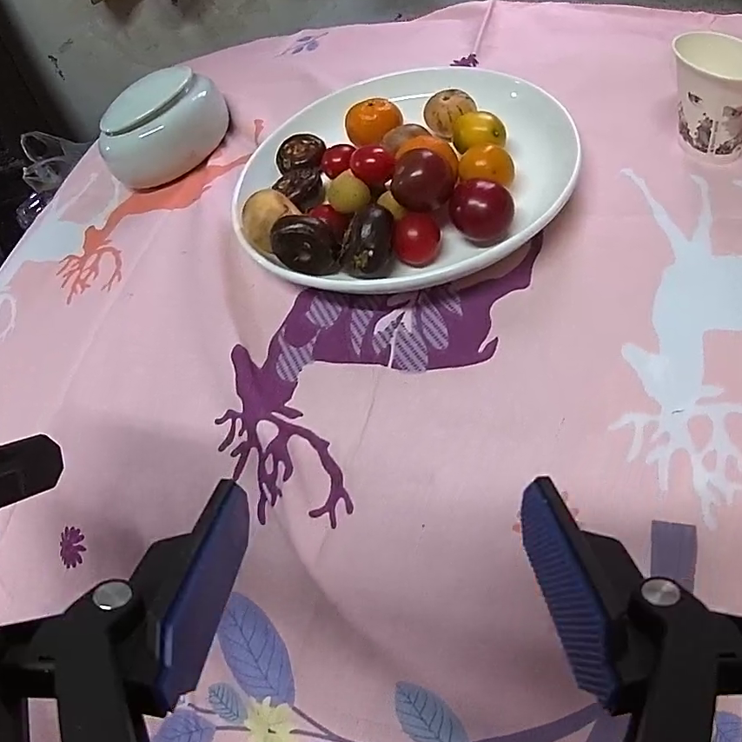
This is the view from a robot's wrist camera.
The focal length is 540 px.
Q1. Which way would a fan aimed from the paper cup at the red tomato at (373, 163) push the air, right or left as seen by the camera?
A1. left

Q2. If the arm picks up objects in order from the right of the image to the left, which does it grab first, the paper cup or the red fruit at (483, 207)?
A2. the paper cup

Q3. If you swept your gaze across the photo from one side edge to the other, which edge, left or right, should you start from to reach the white bowl at (165, 124) as early as possible?
A3. left

Q4. In a 1x2 grid whose cells are indexed by increasing x, which cell contains the white oval plate at (546, 148), column 1 or column 0?
A4. column 1

Q5. Suppose the red fruit at (483, 207) gets flicked horizontally so it leaves the picture as soon as possible. Does it go left or right?
A5. right

Q6. Would recording the width of the white bowl at (165, 124) in place of the width of the red fruit at (483, 207) overestimate or underestimate the true width of the red fruit at (483, 207)?
A6. overestimate

